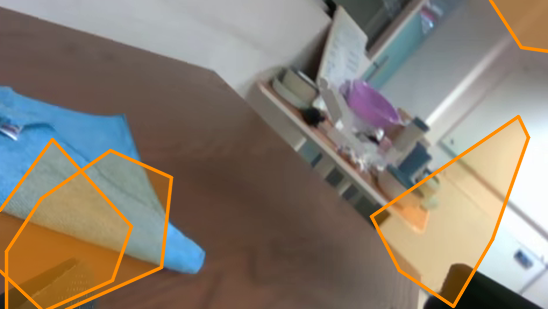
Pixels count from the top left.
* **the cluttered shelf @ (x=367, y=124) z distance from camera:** 184 centimetres
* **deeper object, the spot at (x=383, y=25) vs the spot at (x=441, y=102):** the spot at (x=441, y=102)
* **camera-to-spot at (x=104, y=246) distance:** 34 centimetres
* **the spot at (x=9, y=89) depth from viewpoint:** 41 centimetres
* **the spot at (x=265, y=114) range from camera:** 142 centimetres
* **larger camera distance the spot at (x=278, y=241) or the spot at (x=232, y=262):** the spot at (x=278, y=241)
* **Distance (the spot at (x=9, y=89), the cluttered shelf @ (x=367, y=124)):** 161 centimetres
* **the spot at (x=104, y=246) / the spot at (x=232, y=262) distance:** 16 centimetres
